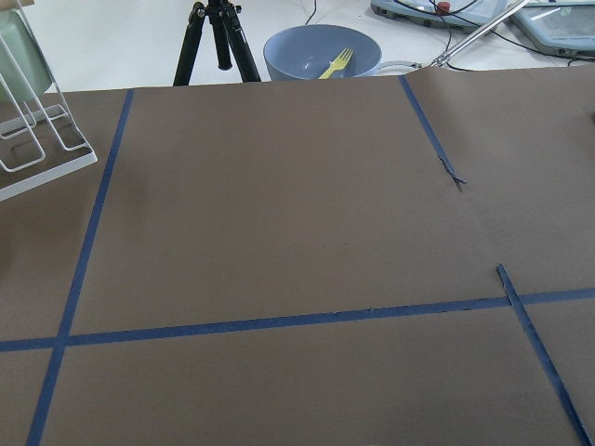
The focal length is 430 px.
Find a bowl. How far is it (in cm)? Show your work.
Position in the image: (300, 51)
Endpoints: (264, 54), (380, 48)
Size in pixels = sqrt((380 - 264)^2 + (54 - 48)^2) = 116 px
Actual size: about 19.4 cm
Distance = focal length * actual size / size in pixels = 430 * 19.4 / 116 = 71.9 cm
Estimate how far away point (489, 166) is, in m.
0.52
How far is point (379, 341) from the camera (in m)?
0.37
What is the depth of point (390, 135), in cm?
55.6
